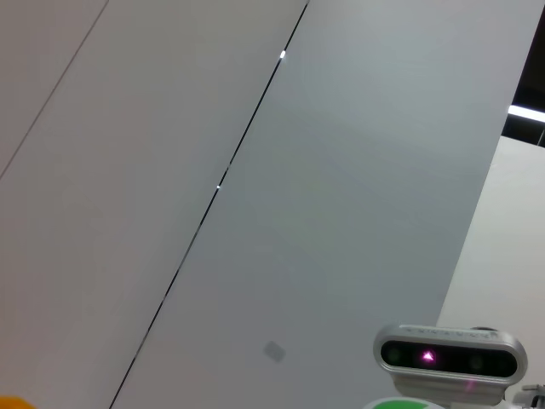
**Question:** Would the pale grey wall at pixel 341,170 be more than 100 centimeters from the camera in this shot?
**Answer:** No

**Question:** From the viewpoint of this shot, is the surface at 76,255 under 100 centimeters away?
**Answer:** Yes

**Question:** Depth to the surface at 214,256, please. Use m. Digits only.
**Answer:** 0.831

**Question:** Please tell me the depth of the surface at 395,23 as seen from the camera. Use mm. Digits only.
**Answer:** 914

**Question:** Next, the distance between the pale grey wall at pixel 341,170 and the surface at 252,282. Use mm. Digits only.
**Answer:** 231

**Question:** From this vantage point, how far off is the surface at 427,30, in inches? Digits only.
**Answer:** 35.4

